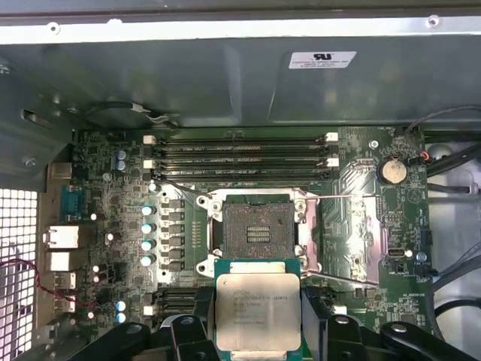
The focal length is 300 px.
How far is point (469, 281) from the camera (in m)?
0.255
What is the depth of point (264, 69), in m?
0.156
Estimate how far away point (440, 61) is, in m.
0.145
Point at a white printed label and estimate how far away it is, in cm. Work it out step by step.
Pixel: (319, 59)
Endpoints: (290, 60), (351, 59)
Size in the image = √((351 - 290)² + (60 - 59)²) = 61 px
Actual size ≈ 3.0 cm
Depth = focal length × actual size / size in the image = 300 × 3.0 / 61 = 14.8 cm
